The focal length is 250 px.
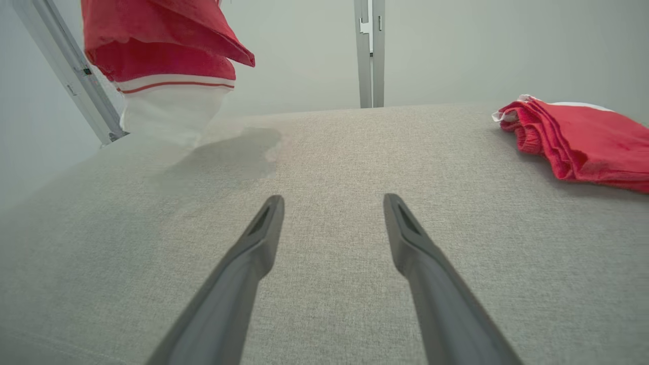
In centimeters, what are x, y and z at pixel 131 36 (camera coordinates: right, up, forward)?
(-18.9, 14.3, 23.7)

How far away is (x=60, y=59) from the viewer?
77.2cm

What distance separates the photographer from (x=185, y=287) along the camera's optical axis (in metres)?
0.23

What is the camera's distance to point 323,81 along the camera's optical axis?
78.8 centimetres

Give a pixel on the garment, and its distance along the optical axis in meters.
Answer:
[168, 60], 0.287 meters

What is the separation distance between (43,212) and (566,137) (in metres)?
0.68

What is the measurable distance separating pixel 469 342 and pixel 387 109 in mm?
474

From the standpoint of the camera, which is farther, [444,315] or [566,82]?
[566,82]

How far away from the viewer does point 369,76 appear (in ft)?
2.49

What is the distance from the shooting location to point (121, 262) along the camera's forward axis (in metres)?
0.26

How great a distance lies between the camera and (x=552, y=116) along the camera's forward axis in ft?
0.86

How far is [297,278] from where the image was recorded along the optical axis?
0.716 ft

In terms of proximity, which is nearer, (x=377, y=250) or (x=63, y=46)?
(x=377, y=250)

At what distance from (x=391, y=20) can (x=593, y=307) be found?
720 millimetres

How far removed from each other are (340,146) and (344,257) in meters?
0.18

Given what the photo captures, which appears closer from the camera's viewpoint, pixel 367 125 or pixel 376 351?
pixel 376 351

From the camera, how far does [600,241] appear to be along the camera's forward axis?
200mm

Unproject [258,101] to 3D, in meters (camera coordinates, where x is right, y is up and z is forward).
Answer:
(-0.224, 0.275, 0.862)
